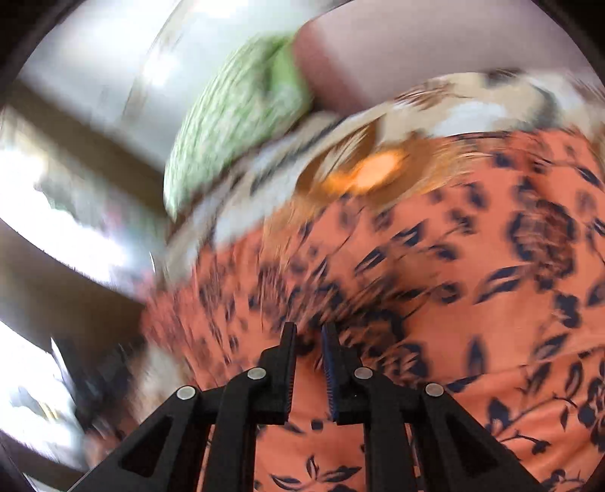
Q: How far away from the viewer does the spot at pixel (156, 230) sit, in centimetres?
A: I'd say 91.6 centimetres.
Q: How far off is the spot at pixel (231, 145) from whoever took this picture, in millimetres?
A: I'd say 425 millimetres.
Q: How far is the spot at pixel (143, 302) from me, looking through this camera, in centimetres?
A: Maybe 82.4 centimetres.
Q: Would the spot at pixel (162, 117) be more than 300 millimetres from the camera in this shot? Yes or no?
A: Yes.
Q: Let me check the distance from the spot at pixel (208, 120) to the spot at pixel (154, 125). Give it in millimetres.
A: Close to 630 millimetres.
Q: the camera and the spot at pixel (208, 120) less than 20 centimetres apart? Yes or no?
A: No.
